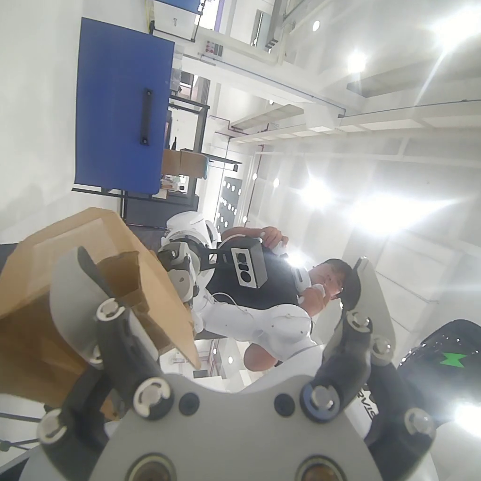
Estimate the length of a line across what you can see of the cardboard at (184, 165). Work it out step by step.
Physical size ~ 8.2 cm
Edge pixels: (183, 175), (186, 150)
Size in pixels = sqrt((186 - 183)**2 + (175 - 150)**2) = 25 px
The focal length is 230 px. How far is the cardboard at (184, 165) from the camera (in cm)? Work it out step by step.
Depth = focal length * physical size / size in pixels = 230 * 8.2 / 25 = 75.4 cm
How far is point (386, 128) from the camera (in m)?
4.574
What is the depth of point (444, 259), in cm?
375.3
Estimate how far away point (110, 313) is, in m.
0.079
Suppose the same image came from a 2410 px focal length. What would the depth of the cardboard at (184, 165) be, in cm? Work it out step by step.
Depth = focal length * physical size / size in pixels = 2410 * 8.2 / 25 = 790.5 cm
